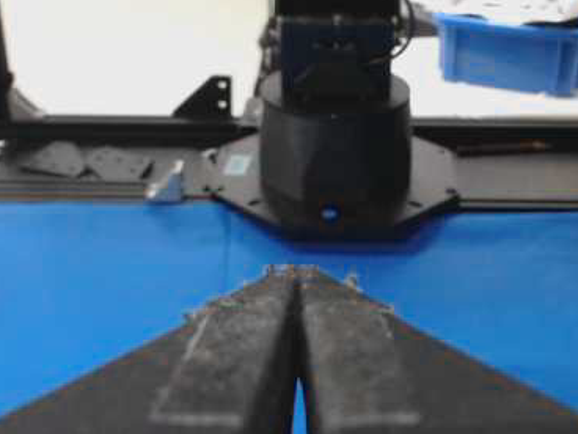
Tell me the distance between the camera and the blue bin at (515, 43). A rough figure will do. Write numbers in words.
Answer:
forty-two inches
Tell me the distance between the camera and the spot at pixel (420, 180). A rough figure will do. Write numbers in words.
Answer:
thirty-one inches
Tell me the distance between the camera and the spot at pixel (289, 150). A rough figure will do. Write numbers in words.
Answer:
twenty-nine inches
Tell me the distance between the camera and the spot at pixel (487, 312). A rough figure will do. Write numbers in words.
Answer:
twenty-six inches
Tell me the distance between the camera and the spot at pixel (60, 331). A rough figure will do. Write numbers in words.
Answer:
twenty-five inches
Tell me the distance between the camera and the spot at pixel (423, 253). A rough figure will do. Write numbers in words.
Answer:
twenty-nine inches
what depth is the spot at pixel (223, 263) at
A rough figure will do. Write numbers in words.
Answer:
twenty-eight inches
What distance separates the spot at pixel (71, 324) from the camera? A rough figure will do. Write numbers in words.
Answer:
twenty-six inches
